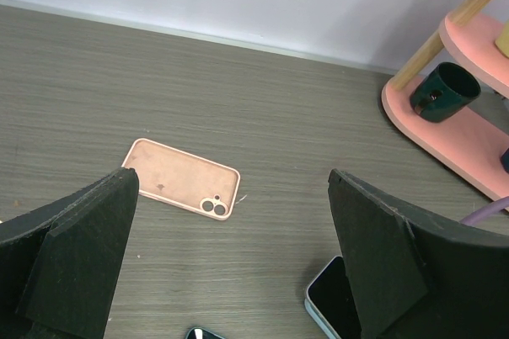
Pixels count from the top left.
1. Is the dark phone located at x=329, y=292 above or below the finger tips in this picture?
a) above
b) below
b) below
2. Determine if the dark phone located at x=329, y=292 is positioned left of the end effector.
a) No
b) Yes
a) No
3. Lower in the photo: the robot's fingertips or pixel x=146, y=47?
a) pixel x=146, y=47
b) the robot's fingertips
b) the robot's fingertips
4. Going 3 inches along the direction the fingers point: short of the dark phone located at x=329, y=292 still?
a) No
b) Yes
a) No
